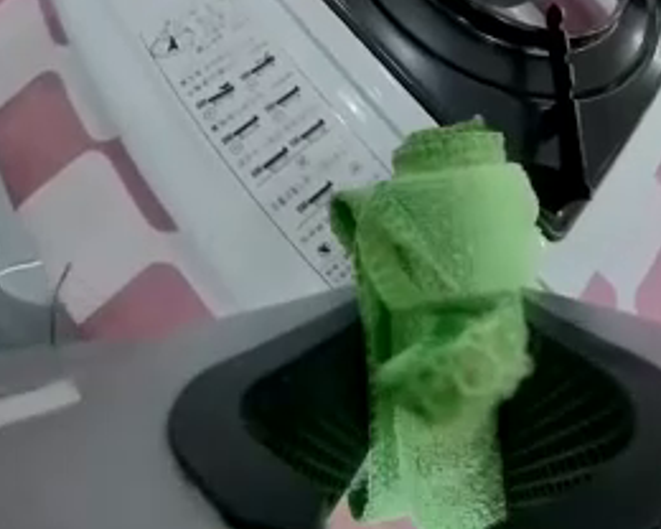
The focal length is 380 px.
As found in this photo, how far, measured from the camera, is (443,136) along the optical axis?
85mm

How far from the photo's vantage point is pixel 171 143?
12.5 cm

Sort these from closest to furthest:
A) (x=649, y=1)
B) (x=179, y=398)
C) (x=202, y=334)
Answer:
(x=179, y=398) → (x=202, y=334) → (x=649, y=1)

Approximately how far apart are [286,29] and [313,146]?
4.6 cm

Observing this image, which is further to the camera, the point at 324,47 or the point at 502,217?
the point at 324,47

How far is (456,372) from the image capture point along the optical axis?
0.276 ft

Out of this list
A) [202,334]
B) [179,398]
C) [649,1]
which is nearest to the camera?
[179,398]

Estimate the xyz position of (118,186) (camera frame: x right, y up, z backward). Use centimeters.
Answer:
(-11.6, 3.4, -20.8)

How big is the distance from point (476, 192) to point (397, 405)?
53 mm

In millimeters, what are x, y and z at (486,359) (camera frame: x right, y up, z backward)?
(32, -22, -83)

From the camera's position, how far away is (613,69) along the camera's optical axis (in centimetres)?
12.3

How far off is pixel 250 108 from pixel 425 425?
0.10 metres

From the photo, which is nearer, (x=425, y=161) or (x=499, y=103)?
(x=425, y=161)

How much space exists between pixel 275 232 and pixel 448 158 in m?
0.06

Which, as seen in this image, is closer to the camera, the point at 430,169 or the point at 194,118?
the point at 430,169

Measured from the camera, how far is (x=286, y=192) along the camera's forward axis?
4.88 inches

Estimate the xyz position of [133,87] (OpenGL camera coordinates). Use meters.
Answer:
(-0.072, 0.055, -0.125)

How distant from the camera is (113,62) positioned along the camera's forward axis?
0.12m

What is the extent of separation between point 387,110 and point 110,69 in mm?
102

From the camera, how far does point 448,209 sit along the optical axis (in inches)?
3.16

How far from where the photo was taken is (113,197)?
208 mm

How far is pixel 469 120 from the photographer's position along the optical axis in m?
0.12
